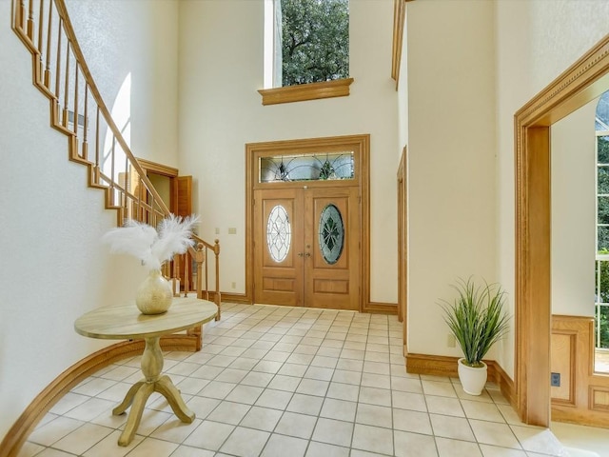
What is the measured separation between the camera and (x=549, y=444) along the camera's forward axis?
5.78 ft

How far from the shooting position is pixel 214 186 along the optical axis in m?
5.30

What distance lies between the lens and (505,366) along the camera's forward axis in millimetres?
2318

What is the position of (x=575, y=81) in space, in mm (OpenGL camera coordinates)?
(1326, 720, -1457)

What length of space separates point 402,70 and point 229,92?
311 cm

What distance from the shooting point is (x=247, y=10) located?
16.9 feet

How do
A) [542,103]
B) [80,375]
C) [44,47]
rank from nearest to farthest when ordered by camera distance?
[542,103] → [80,375] → [44,47]

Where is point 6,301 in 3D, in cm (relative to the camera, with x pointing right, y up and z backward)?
(-172, -42, -171)

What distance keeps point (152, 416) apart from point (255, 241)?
3.28 metres

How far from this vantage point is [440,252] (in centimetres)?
261

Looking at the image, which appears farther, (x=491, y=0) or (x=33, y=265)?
(x=491, y=0)

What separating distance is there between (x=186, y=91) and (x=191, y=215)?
7.61 ft

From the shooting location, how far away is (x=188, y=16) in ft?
18.0

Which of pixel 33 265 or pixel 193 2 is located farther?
pixel 193 2

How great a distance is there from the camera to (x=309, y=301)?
4.85 meters

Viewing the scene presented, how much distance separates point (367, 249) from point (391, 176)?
1.17 metres

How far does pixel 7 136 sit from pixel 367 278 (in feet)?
13.6

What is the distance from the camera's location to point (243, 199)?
16.9 ft

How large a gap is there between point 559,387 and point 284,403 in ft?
7.90

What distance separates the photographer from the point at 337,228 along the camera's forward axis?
475 centimetres

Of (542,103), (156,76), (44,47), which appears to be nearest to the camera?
(542,103)

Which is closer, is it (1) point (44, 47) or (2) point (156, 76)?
(1) point (44, 47)

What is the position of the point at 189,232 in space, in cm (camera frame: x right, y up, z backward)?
(-82, -3, -213)
